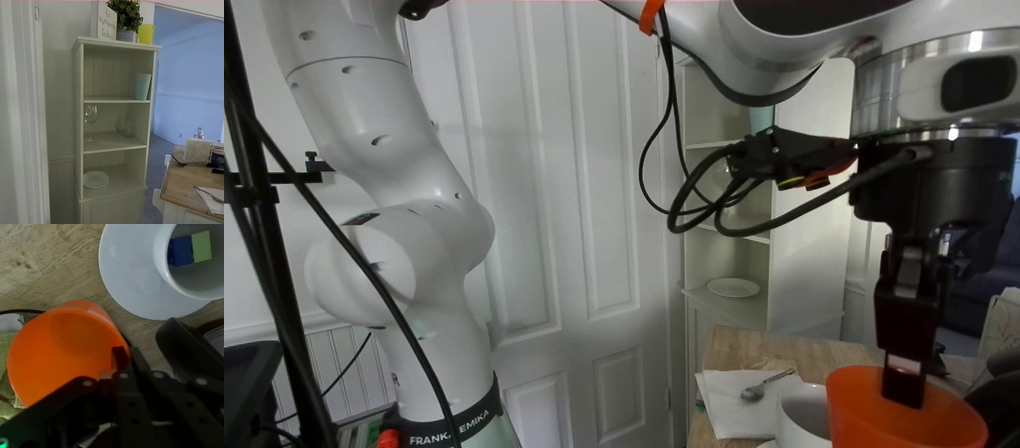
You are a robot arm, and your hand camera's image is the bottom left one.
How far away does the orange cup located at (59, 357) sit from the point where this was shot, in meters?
0.213
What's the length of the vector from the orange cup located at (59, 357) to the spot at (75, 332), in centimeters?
2.5
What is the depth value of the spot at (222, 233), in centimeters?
30.8
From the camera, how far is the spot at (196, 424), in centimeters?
9.1
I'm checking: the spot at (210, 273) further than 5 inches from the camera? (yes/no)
yes
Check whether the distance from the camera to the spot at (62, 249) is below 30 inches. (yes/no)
yes
